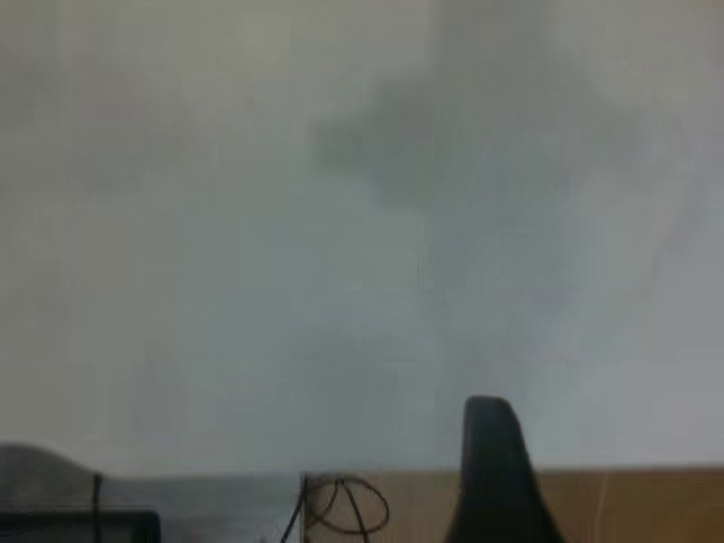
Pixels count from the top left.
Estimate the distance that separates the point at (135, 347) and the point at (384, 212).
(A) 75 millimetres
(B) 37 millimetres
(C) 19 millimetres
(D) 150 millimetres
D

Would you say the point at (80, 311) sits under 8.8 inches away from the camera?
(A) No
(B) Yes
A

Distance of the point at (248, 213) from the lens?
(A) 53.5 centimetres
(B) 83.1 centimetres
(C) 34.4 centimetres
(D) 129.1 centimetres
C

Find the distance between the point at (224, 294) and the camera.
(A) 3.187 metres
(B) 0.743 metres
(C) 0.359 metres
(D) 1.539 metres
C

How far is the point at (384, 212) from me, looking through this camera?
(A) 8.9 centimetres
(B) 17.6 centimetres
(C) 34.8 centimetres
C

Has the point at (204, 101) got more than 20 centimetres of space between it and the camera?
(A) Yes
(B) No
A

